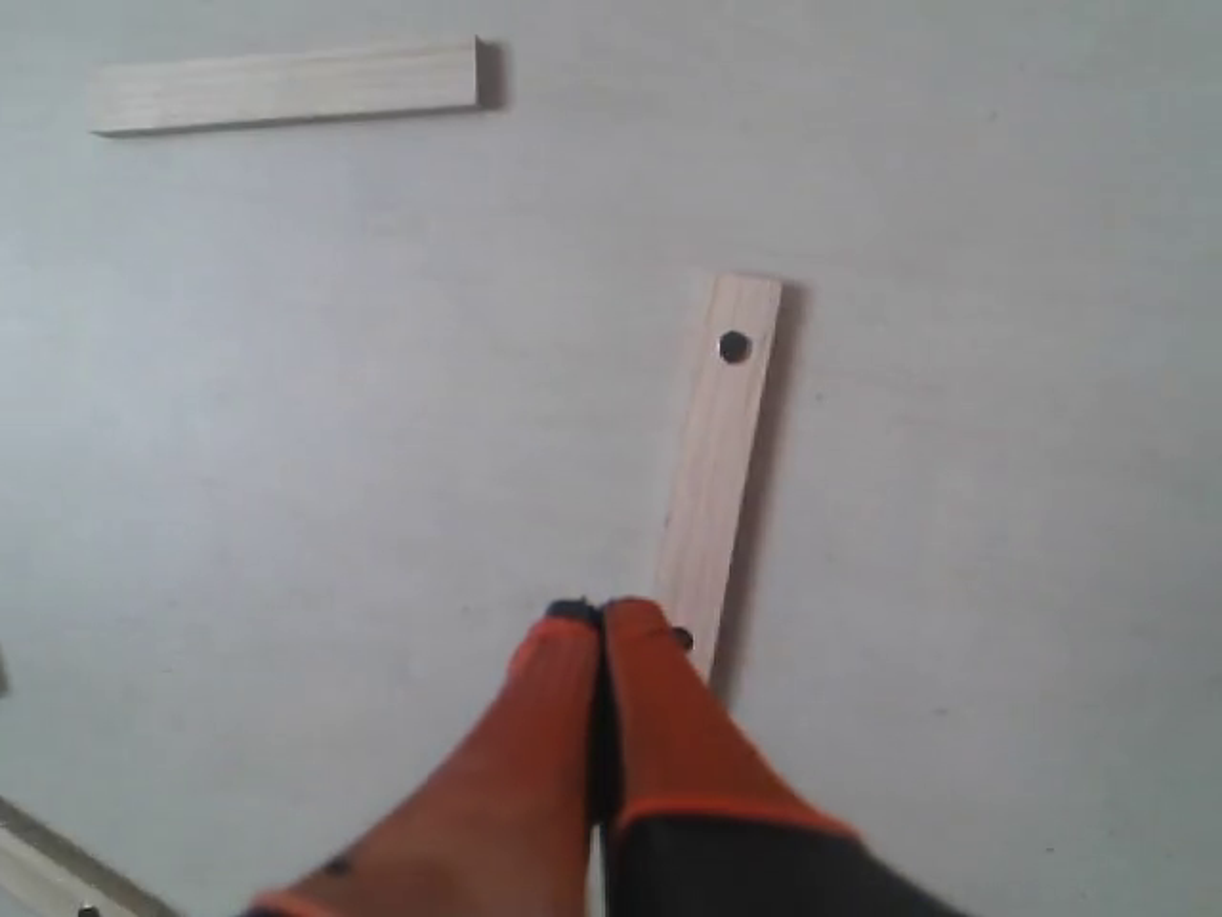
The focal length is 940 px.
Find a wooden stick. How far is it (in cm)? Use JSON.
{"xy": [736, 339], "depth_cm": 23.1}
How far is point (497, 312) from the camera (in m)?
0.24
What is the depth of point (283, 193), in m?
0.25
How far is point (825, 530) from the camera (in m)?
0.23
